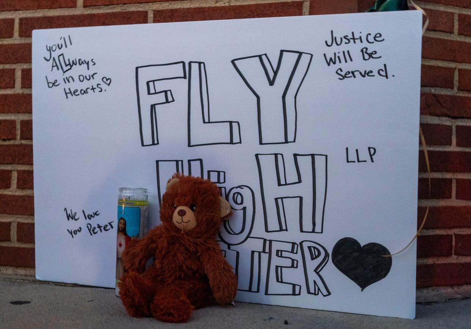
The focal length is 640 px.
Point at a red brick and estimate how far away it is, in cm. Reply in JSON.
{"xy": [81, 21], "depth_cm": 138.5}
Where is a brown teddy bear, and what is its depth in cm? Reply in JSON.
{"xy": [179, 255], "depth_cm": 119.5}
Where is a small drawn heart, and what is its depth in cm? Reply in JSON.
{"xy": [361, 261], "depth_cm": 120.7}
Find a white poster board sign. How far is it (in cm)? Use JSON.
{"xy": [244, 138], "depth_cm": 125.9}
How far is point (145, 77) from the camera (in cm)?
130.6
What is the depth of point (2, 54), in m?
1.421
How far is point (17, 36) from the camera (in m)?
1.415
